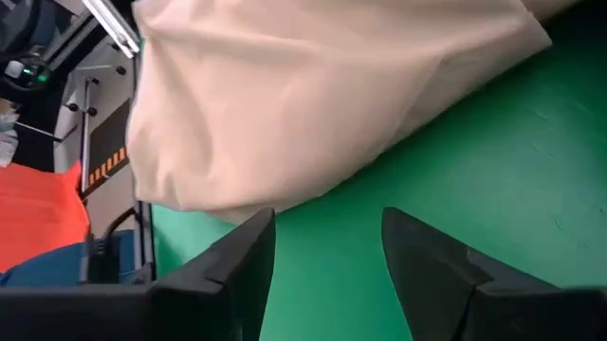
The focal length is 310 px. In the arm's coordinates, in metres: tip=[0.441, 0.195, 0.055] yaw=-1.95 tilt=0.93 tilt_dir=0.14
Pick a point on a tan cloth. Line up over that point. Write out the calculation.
Tan cloth: at (291, 84)
Spot straight below the gripper: (386, 246)
Offset right in the image ≈ -0.021 m
Offset up in the image ≈ 0.071 m
Image right, in the arm's axes = (cos(yaw), sin(yaw)) = (cos(-1.95), sin(-1.95)) = (-0.370, -0.929)
Image up, in the arm's axes = (-sin(yaw), cos(yaw)) = (0.929, -0.370)
Move = offset right · image right + offset up · image up = -0.021 · (-0.370, -0.929) + 0.071 · (0.929, -0.370) = (0.074, -0.007) m
Target = tip + move = (0.441, 0.195) + (0.074, -0.007) = (0.515, 0.188) m
Length of the move = √(0.074² + (-0.007)²) = 0.074 m
Lined up before the move (within 0.02 m)? 0.074 ≥ 0.02, so no
